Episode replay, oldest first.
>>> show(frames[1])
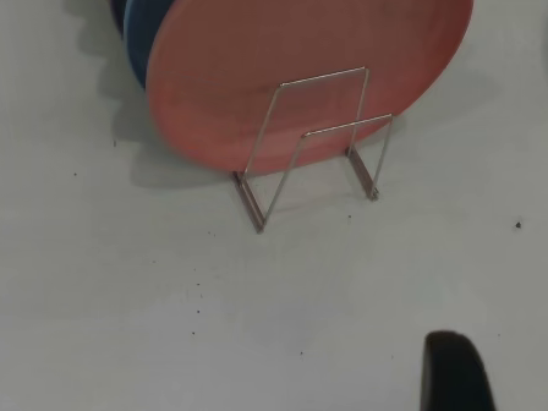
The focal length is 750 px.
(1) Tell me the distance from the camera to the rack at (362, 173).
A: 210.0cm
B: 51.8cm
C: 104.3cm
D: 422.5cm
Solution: B
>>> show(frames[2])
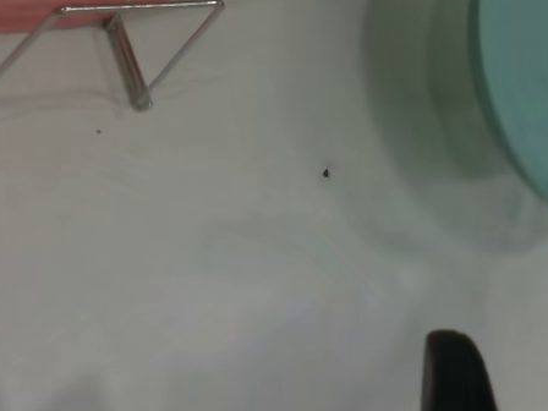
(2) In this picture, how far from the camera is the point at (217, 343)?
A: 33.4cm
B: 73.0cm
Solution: A
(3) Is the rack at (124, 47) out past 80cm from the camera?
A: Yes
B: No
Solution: B
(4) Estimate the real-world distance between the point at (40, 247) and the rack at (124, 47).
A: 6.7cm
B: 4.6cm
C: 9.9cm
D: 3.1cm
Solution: C
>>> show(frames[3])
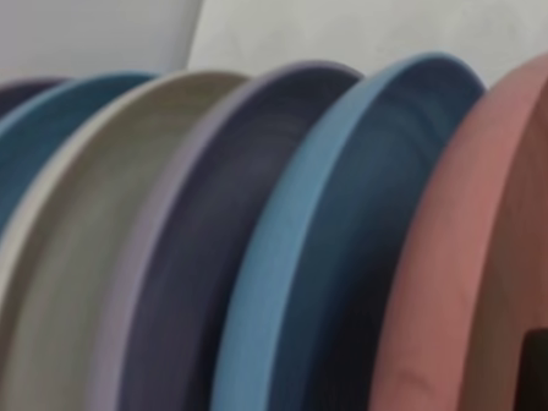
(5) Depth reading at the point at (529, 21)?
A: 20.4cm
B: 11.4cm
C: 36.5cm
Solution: C
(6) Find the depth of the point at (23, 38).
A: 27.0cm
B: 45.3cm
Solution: B
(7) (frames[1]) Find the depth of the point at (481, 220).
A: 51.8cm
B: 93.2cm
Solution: A
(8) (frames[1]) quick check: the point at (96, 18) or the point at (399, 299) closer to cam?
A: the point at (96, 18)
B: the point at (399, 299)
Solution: B
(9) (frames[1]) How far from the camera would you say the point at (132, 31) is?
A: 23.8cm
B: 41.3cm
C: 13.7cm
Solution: B
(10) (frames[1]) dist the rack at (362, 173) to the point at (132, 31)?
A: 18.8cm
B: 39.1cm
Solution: A
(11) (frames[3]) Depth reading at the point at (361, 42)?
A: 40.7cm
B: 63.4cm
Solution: A
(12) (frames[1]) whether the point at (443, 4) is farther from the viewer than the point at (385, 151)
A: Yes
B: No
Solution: B
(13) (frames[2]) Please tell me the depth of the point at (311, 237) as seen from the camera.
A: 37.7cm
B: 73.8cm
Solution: A
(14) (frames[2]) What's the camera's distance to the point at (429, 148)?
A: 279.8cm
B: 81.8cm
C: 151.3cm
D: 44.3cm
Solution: D
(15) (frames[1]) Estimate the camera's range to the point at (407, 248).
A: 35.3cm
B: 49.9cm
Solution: B
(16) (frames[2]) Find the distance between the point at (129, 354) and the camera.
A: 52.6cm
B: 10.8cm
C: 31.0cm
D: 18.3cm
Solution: C
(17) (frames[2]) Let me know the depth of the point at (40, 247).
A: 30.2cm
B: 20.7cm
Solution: A
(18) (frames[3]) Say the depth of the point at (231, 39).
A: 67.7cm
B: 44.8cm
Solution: B
